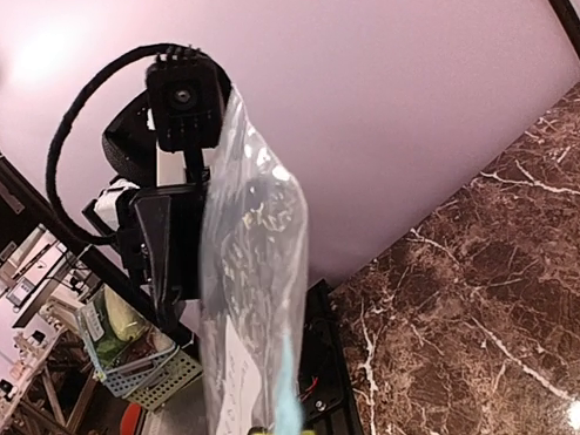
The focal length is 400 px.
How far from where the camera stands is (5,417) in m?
2.216

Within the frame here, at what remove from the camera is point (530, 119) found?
0.678m

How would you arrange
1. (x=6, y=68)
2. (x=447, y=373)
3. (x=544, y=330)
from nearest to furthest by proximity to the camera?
(x=544, y=330), (x=447, y=373), (x=6, y=68)

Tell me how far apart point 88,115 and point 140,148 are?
0.418 m

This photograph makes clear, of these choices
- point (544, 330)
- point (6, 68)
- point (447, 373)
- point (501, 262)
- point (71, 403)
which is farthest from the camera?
point (71, 403)

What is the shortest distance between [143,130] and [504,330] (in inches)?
16.14

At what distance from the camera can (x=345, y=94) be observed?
2.119ft

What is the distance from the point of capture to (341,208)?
707mm

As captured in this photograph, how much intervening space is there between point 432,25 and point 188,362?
0.811 m

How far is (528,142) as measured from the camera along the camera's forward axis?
23.63 inches

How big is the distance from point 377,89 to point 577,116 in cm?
35.0

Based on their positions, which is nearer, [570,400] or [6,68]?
[570,400]

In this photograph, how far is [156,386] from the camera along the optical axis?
2.607ft

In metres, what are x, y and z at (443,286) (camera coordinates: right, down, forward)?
(0.211, 0.093, 0.521)

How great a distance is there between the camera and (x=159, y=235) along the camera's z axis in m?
0.192

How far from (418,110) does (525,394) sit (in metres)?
0.494

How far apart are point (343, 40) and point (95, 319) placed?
2.417ft

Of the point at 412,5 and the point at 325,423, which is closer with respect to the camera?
the point at 325,423

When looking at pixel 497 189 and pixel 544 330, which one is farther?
pixel 497 189

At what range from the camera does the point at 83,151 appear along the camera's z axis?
0.631 metres

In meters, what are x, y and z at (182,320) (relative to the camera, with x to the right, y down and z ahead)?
(-0.219, 0.210, 0.783)

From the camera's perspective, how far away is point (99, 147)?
630 millimetres

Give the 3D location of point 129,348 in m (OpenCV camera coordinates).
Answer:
(-0.335, 0.274, 0.765)
